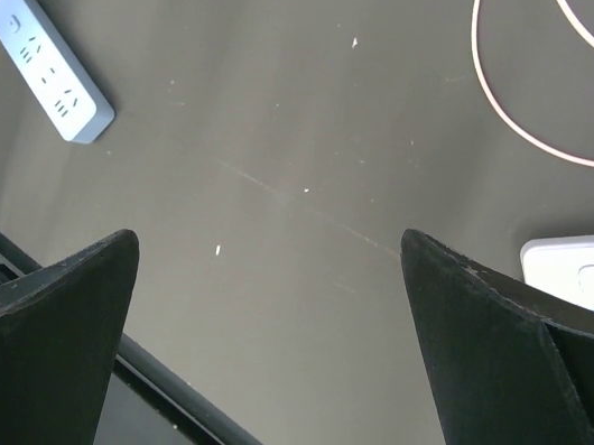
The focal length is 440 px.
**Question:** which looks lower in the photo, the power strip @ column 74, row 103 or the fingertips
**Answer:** The fingertips.

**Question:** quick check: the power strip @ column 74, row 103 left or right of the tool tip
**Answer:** Left.

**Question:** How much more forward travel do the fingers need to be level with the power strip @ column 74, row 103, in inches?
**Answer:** 8.3 inches.

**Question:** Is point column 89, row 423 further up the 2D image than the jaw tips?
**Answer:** No.

